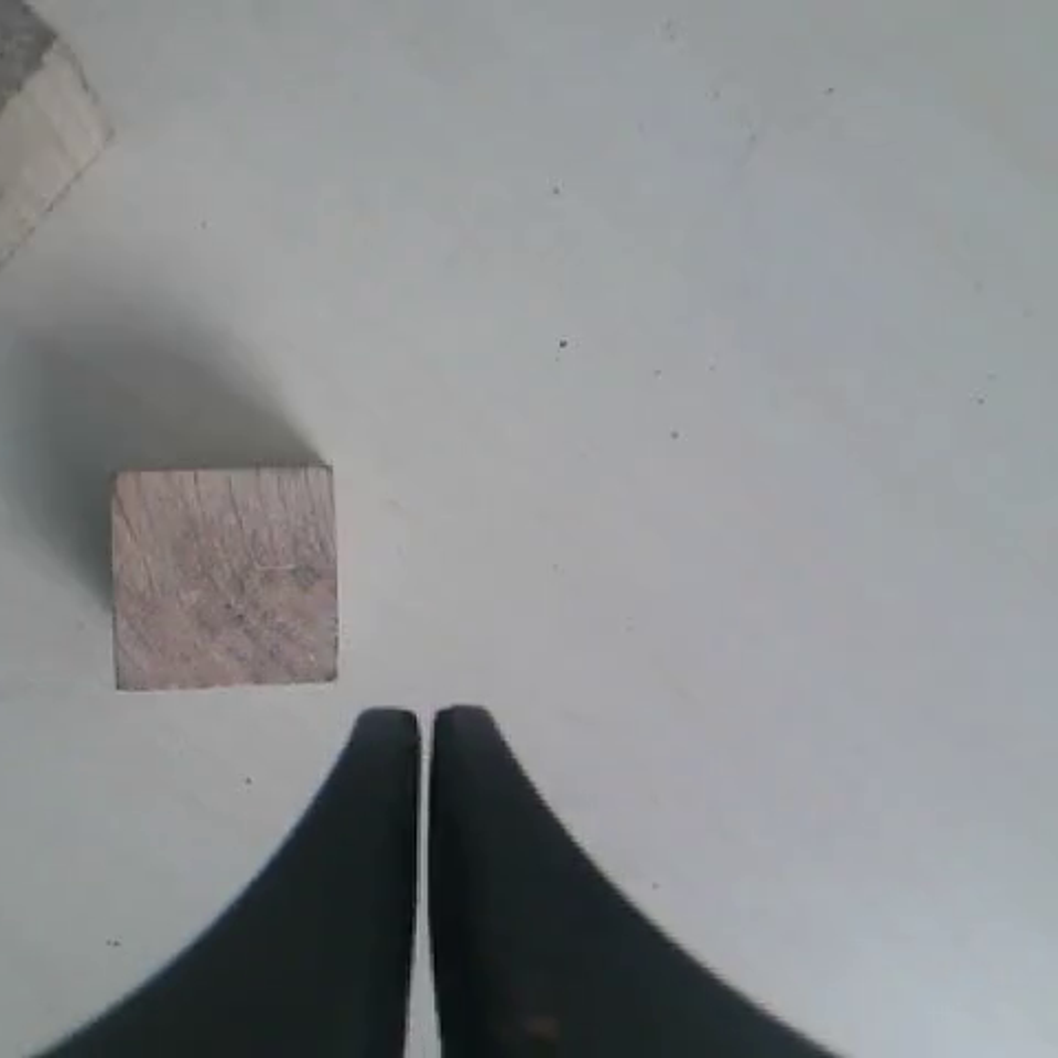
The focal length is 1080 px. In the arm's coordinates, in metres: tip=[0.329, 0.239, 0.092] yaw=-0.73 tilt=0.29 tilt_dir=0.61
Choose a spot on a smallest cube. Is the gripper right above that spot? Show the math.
Smallest cube: at (228, 574)
Spot straight below the gripper: (372, 595)
Gap right in the image ≈ -0.027 m
Gap up in the image ≈ 0.011 m
Image right, in the arm's axes = (cos(yaw), sin(yaw)) = (cos(-0.73), sin(-0.73)) = (0.745, -0.667)
Image up, in the arm's axes = (-sin(yaw), cos(yaw)) = (0.667, 0.745)
Move = gap right * image right + gap up * image up = -0.027 * (0.745, -0.667) + 0.011 * (0.667, 0.745) = (-0.013, 0.026) m
Target = tip + move = (0.329, 0.239) + (-0.013, 0.026) = (0.316, 0.265) m
Length of the move = sqrt((-0.013)^2 + 0.026^2) = 0.029 m
Lined up (within 0.02 m)? 0.029 >= 0.02, so no
